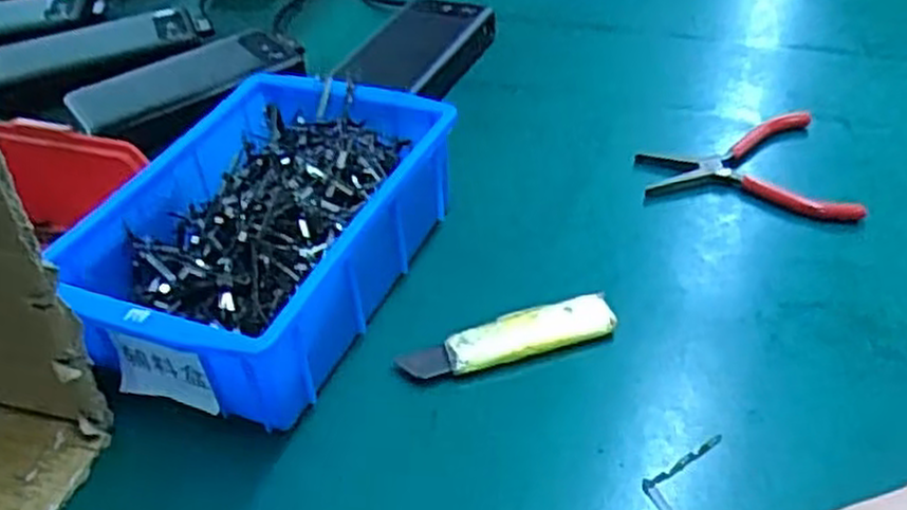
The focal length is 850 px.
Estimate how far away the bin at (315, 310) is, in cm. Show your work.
Edges: (121, 389), (456, 108)
Physical size across the view ≈ 22.6 cm
Apparent size = √((456 - 121)² + (389 - 108)²) = 437 px
Depth = focal length × physical size / apparent size = 850 × 22.6 / 437 = 44.0 cm
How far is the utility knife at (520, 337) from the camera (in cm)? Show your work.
Edges: (398, 369), (611, 310)
Physical size across the view ≈ 10.7 cm
Apparent size = √((611 - 398)² + (369 - 310)²) = 221 px
Depth = focal length × physical size / apparent size = 850 × 10.7 / 221 = 41.2 cm
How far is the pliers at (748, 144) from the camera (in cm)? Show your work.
Edges: (648, 185), (865, 216)
Physical size across the view ≈ 13.0 cm
Apparent size = √((865 - 648)² + (216 - 185)²) = 219 px
Depth = focal length × physical size / apparent size = 850 × 13.0 / 219 = 50.5 cm
